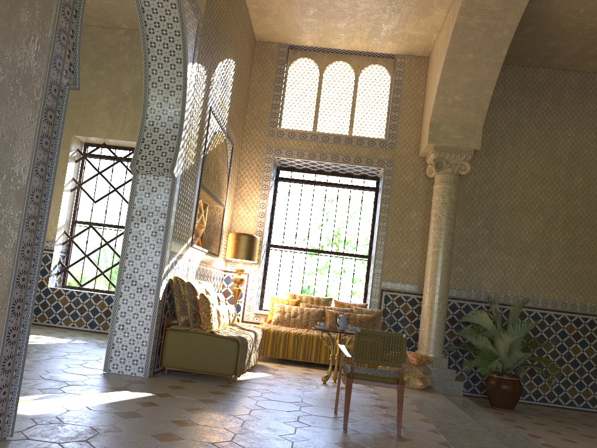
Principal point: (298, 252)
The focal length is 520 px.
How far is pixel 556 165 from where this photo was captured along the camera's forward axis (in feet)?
42.0

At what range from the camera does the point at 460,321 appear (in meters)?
11.6

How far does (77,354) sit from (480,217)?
9560 millimetres

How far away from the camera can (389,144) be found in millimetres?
13056

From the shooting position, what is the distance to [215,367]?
815 centimetres

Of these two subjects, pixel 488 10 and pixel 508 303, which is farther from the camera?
pixel 508 303

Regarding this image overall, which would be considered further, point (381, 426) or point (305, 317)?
point (305, 317)

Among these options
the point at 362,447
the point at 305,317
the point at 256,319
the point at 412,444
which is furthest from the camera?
the point at 256,319

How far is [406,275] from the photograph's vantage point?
1273 centimetres

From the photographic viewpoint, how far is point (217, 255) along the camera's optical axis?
11779 millimetres

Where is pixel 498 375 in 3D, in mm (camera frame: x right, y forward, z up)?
(4256, 11003, -2623)

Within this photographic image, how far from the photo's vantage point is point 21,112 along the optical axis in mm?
4074

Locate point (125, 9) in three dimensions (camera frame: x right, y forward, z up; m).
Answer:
(-4.24, 12.67, 5.98)

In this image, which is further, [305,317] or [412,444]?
[305,317]

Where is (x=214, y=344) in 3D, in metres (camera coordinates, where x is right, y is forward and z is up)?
(-1.33, 8.18, -1.45)

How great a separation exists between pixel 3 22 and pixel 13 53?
0.76 ft

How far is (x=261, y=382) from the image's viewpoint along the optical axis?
8686mm

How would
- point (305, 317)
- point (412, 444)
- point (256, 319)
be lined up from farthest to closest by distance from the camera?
point (256, 319) → point (305, 317) → point (412, 444)

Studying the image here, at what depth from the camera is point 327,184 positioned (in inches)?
552

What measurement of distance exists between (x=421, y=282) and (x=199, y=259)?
560 cm

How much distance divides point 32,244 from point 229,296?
856 centimetres

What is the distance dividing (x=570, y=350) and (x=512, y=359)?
2708mm

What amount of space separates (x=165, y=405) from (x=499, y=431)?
511cm
